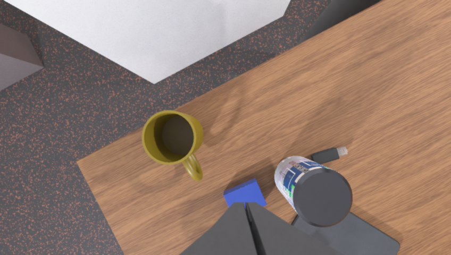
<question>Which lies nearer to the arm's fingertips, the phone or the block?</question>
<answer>the block</answer>
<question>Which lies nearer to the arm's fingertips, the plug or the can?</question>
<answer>the can</answer>
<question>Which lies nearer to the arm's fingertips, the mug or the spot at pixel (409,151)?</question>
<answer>the mug</answer>
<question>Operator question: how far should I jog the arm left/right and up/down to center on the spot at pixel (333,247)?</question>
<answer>156 mm to the right, then 142 mm down</answer>
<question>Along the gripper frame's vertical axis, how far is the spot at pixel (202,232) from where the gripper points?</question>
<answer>124 mm down</answer>
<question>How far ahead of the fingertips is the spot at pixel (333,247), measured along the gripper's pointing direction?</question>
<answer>242 mm</answer>
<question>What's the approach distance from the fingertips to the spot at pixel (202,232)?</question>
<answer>253 mm</answer>
